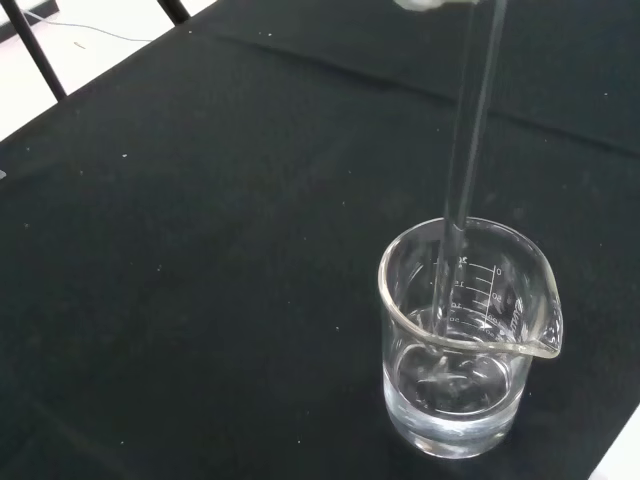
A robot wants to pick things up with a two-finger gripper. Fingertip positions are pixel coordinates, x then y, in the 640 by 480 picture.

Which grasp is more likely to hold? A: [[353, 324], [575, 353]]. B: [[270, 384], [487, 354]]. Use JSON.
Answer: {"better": "A", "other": "slips"}

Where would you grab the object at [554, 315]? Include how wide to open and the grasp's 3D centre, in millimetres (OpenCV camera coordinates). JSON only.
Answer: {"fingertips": [[357, 299], [572, 335]], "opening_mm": 90, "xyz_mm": [59, 33, 262]}

